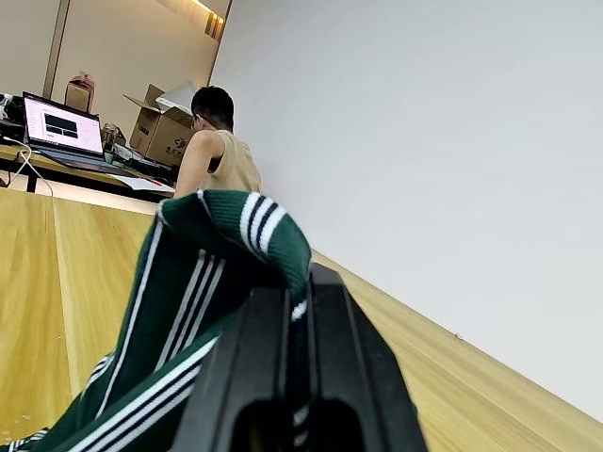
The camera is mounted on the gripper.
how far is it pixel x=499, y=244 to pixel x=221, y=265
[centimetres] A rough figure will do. Around 70 cm.
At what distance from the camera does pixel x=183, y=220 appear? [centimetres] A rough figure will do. 9 cm or so.
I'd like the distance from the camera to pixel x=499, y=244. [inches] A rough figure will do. Depth: 25 in.
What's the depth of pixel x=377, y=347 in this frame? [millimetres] It's 65 mm away.
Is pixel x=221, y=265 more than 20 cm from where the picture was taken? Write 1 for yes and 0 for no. 0
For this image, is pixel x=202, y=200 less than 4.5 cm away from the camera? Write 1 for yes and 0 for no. 0
